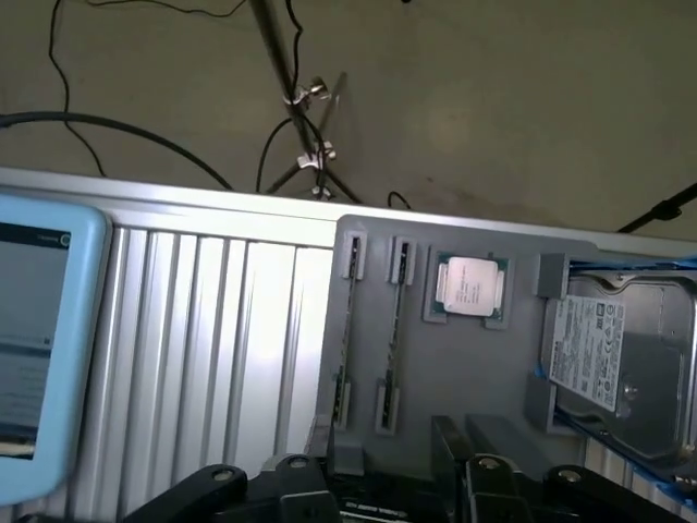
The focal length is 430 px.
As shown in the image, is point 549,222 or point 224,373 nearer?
point 224,373

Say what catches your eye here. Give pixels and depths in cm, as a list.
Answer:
- thin ram (393, 326): 32.6 cm
- processor chip (469, 289): 31.9 cm

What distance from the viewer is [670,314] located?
0.203 m

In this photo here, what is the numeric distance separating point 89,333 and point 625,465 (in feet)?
1.411

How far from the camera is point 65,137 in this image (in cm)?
121.6

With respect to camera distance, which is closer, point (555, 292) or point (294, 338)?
point (555, 292)

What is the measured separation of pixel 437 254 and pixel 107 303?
0.865 feet

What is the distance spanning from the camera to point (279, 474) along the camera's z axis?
0.094 meters

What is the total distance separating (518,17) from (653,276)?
129.8cm

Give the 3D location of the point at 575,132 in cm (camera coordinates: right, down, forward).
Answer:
(65.7, -38.7, 122.5)

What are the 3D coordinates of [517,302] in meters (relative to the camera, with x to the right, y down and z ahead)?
(0.132, 0.028, 0.332)

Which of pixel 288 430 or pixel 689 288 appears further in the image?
pixel 288 430

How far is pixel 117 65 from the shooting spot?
122.7 centimetres

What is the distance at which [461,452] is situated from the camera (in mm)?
105

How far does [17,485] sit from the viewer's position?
0.977ft

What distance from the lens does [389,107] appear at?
122.0 cm

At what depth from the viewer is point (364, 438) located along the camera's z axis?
327mm

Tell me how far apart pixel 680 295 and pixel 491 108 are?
3.797 ft
